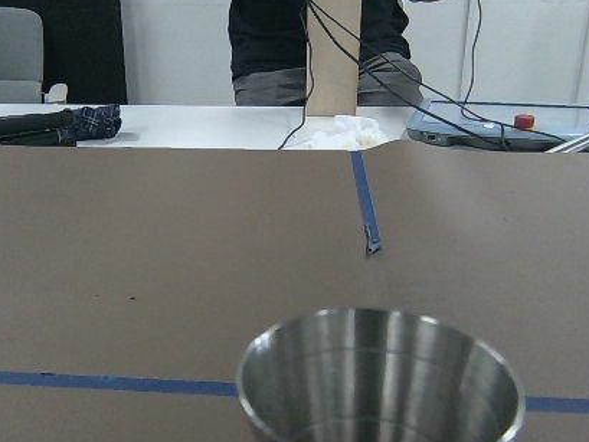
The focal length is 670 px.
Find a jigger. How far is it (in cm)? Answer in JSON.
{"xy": [386, 415], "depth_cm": 14.3}
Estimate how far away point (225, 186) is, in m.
0.57
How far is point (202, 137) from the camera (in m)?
1.14
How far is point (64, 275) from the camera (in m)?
0.42
